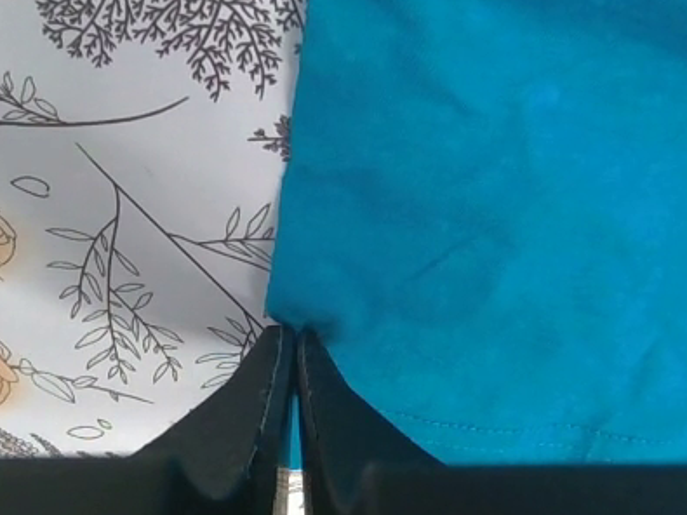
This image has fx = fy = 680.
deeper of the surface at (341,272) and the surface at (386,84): The surface at (341,272)
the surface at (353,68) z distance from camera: 0.113 m
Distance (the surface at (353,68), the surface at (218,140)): 0.027 m
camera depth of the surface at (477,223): 0.134 m
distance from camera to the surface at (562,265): 0.140 m
